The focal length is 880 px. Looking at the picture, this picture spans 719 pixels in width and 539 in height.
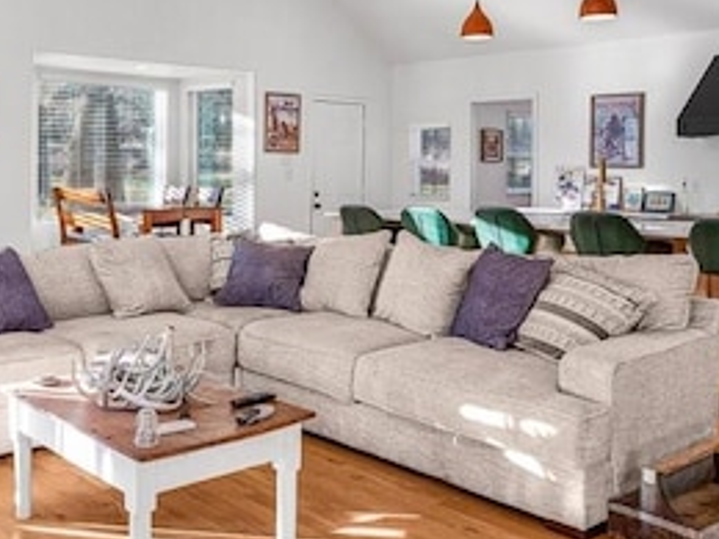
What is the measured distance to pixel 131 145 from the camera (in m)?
9.02

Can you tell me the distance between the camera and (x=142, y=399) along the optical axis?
292cm

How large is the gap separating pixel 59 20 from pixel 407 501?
5.17m

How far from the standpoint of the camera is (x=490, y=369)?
3.61 meters

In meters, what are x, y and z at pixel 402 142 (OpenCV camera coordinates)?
(0.45, -1.45, 9.99)

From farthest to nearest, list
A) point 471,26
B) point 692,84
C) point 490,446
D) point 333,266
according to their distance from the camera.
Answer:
1. point 692,84
2. point 471,26
3. point 333,266
4. point 490,446

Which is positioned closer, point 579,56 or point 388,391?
point 388,391

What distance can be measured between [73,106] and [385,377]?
5.99 meters

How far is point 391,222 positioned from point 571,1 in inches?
97.7

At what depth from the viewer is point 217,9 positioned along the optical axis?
8053 mm

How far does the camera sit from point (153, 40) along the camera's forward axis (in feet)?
24.8

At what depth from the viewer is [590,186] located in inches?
337

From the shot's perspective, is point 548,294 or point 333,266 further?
point 333,266

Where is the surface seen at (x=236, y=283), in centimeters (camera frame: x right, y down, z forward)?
(-68, 7, 478)

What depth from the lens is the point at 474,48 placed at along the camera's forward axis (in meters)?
9.11

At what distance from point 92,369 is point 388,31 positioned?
700 cm

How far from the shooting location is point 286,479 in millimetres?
2978

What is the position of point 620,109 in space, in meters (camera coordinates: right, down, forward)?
(2.35, -1.49, 8.34)

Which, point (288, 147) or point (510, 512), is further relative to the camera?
point (288, 147)

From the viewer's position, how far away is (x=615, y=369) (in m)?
3.30

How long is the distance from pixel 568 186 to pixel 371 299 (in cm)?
469

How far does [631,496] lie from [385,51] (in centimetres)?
720

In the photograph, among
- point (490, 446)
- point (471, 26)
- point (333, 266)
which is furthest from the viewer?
point (471, 26)
